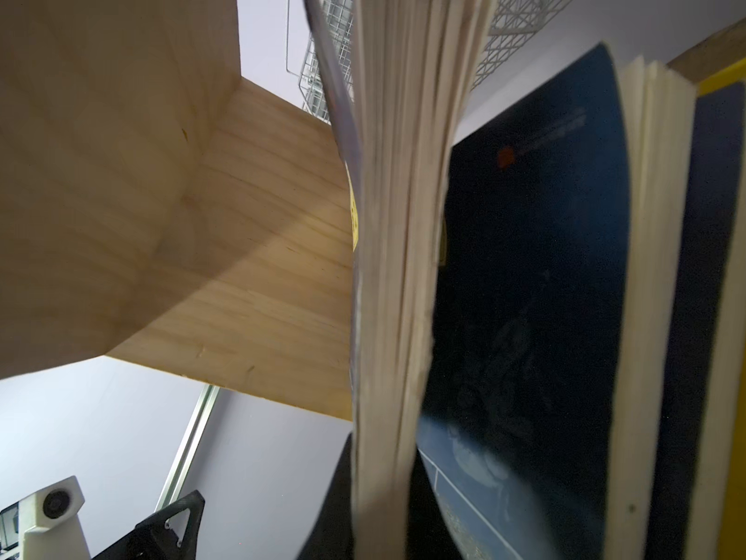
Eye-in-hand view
**Across and up/down, how far is the navy book at (516, 409) from where the TCP is pointing in centimeters? Digits only. Use signs: + is right and up.**
4.2, 1.1

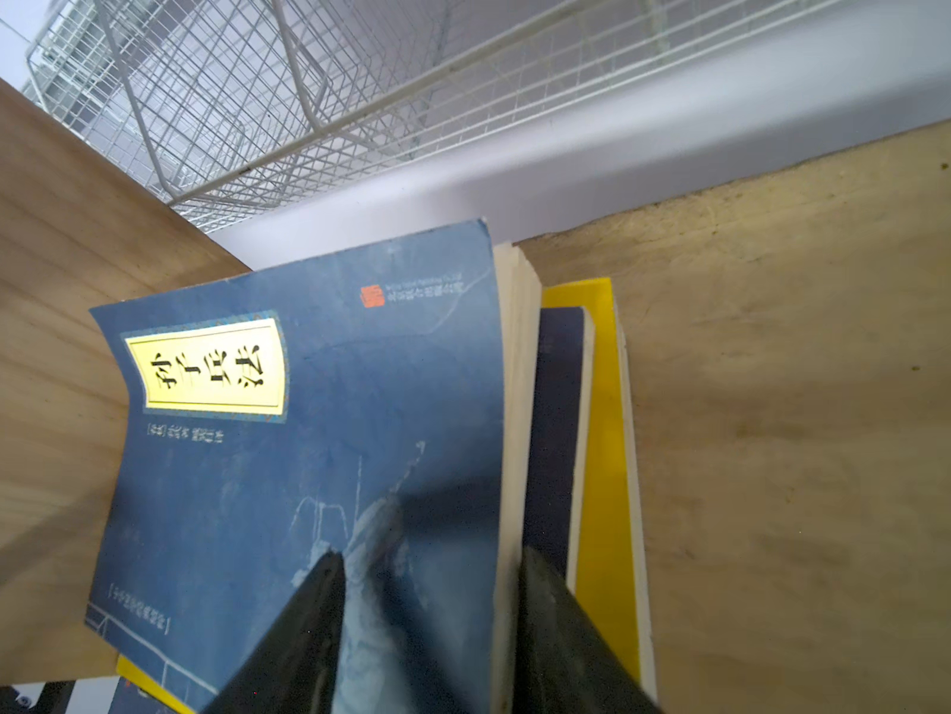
**Across and up/down, how far is the yellow book at (611, 591) from where the TCP is pointing in centimeters? Digits only. Count right and up as positive.**
4.2, -0.1

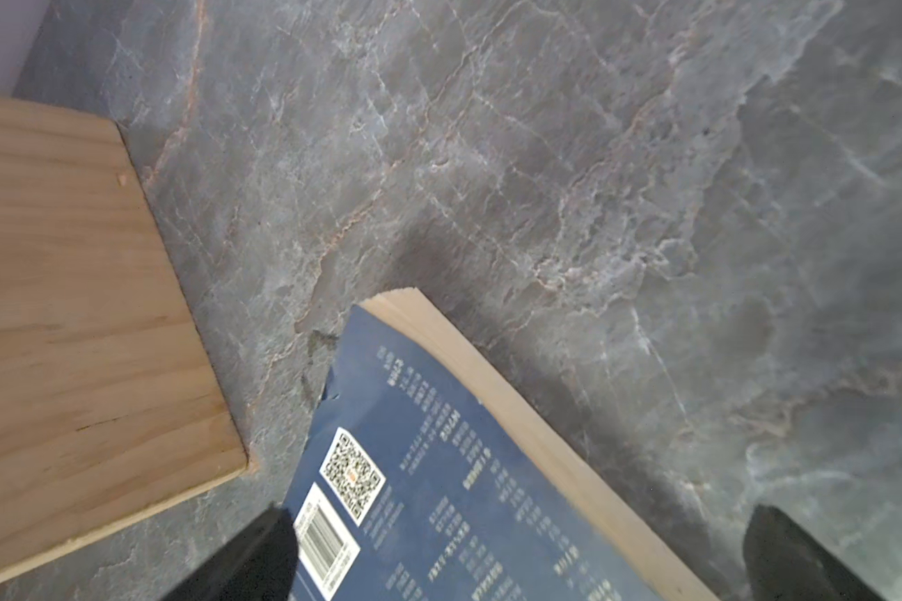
**Across and up/down, how far is the navy book from where the TCP is pointing in centimeters? Digits only. Use signs: + is right and up.**
-1.6, -6.2

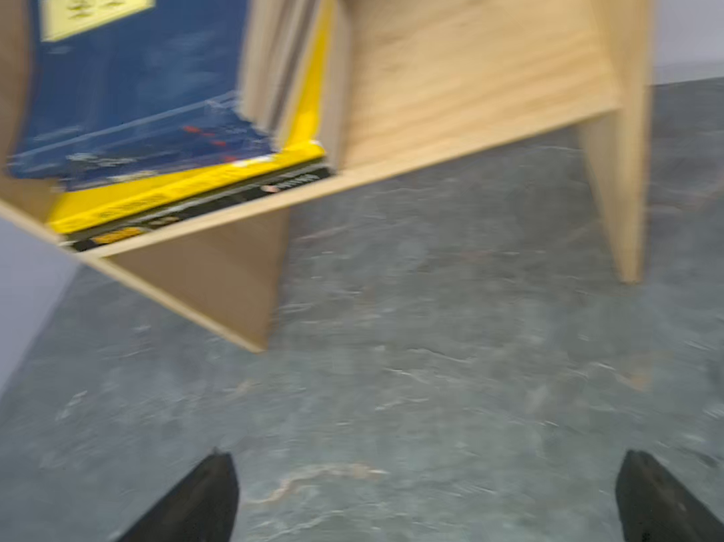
**Across and up/down, how far is the top book at (157, 28) from where the TCP is pointing in centimeters? Digits only. Positive means right and up.**
-16.2, 6.3

